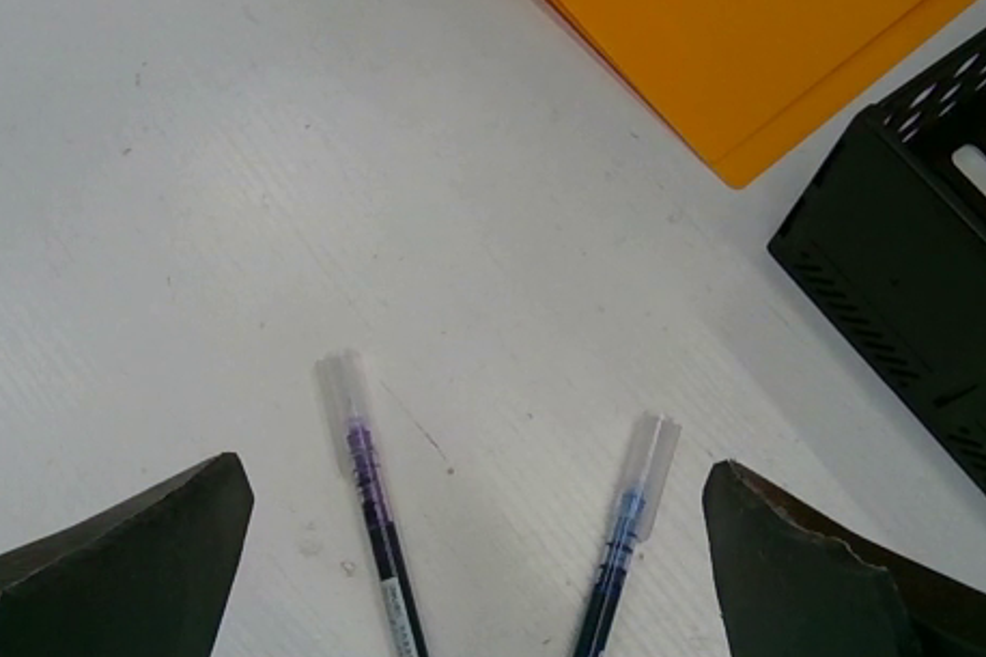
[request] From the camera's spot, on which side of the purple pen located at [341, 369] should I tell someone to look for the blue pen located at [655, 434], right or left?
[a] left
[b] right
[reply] [b]
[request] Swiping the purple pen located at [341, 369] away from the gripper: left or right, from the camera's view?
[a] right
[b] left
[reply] [b]
